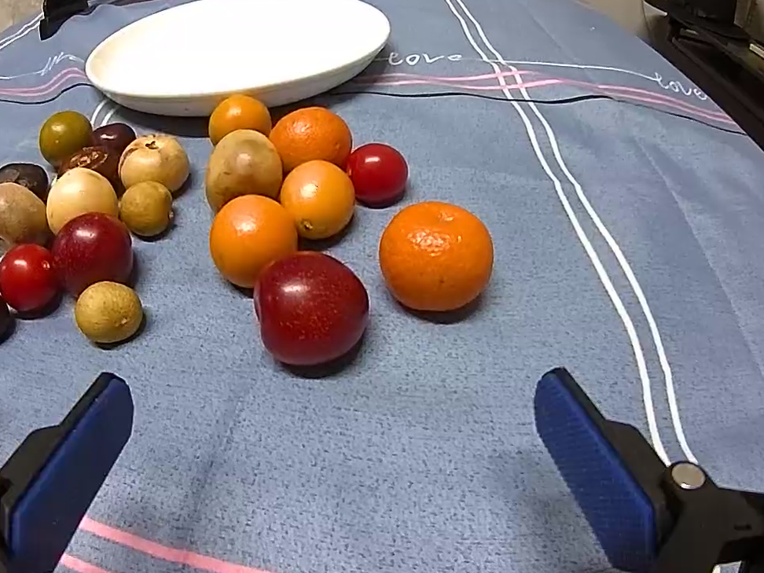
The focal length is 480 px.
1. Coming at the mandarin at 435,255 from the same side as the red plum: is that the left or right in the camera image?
left
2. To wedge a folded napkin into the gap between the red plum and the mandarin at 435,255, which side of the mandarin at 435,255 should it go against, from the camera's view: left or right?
left
